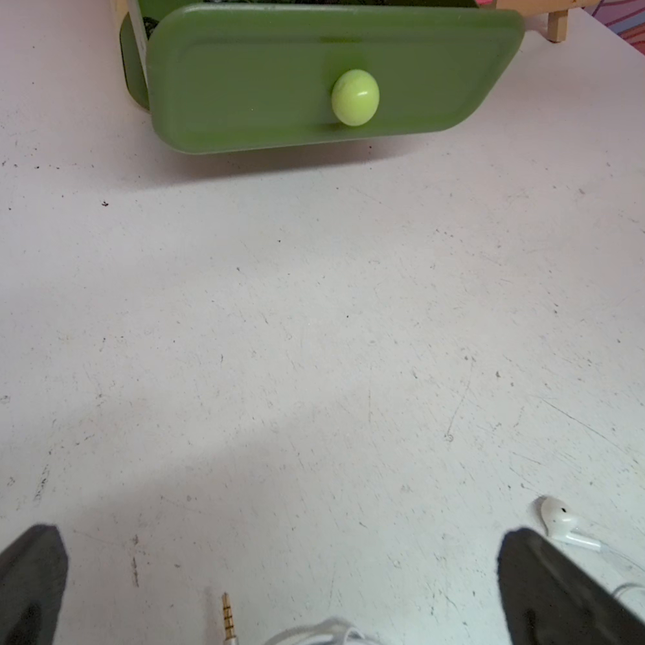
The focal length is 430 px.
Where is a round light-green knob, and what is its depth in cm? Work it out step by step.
Position in the image: (356, 93)
Edge pixels: (331, 97), (379, 97)
Span in the image = 379 - 331 = 48 px
Actual span ~ 2.3 cm
Distance from the camera = focal length * actual span / span in the image = 430 * 2.3 / 48 = 20.6 cm
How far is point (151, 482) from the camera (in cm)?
19.7
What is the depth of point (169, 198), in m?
0.29
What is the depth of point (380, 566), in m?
0.20
